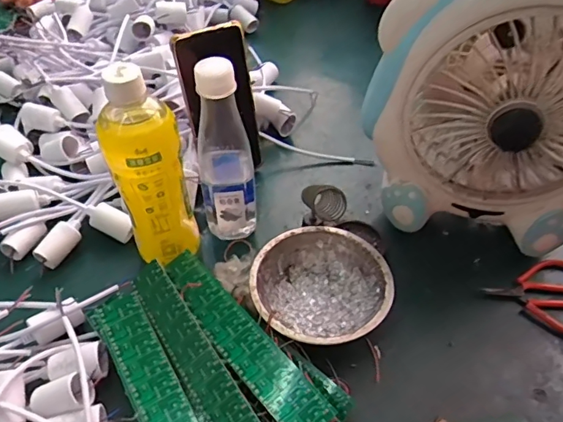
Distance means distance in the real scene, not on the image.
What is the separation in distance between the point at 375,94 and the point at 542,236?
0.22 meters

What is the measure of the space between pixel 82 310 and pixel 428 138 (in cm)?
40.6

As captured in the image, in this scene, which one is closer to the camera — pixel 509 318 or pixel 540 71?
pixel 540 71

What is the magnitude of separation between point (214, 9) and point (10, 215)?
0.50m

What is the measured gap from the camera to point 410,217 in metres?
0.50

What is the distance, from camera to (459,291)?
47.8 cm

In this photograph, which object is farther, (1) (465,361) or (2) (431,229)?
(2) (431,229)

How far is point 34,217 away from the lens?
50.1 cm

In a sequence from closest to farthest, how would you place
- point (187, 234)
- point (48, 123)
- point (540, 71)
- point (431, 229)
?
point (540, 71)
point (187, 234)
point (431, 229)
point (48, 123)

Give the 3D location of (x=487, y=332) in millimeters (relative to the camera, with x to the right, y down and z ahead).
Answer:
(193, 115, 439)

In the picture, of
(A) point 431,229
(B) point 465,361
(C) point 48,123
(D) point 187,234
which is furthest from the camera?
(C) point 48,123

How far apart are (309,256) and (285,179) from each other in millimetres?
130

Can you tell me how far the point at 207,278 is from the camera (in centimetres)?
42.6

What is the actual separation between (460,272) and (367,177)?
0.16 meters

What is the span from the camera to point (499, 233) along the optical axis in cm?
51.4

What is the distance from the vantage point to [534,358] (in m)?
0.42

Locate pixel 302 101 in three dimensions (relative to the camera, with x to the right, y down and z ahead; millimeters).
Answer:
(29, -155, 692)

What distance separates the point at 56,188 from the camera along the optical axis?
526 millimetres

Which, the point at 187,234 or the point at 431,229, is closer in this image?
the point at 187,234

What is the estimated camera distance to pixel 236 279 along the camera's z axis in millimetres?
461

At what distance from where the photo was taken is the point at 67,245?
48.7 centimetres

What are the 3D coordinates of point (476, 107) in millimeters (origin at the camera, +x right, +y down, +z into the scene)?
(168, -88, 420)

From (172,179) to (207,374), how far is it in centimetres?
17.0
